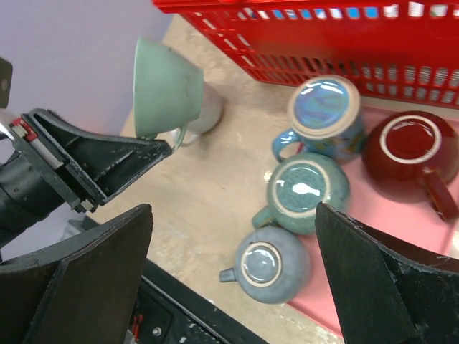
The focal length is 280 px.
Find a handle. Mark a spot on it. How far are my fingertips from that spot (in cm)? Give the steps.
Where the fingertips would meet: at (232, 210), depth: about 14.9 cm
Handle: at (287, 137), depth: about 35.5 cm
Ahead = object depth - fingertip depth = 35.5 - 14.9 = 20.6 cm
Right of the fingertips: about 6.8 cm
Down from the fingertips: about -6.6 cm
Straight-line distance = sqrt(ahead^2 + right^2 + down^2) = sqrt(20.6^2 + 6.8^2 + (-6.6)^2) = 22.7 cm
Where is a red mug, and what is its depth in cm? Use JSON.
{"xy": [410, 155], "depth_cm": 29.7}
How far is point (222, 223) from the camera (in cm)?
48.4
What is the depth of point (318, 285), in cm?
38.3
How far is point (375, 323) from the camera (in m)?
0.085
